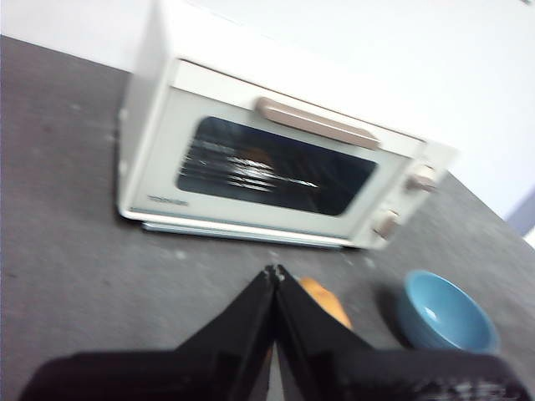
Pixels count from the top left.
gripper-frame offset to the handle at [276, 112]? right: 0.1 centimeters / up: 2.9 centimeters / forward: 22.4 centimeters
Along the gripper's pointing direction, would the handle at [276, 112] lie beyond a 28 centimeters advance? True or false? false
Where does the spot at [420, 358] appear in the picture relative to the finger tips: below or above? below
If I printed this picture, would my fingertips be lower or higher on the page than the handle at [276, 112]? lower
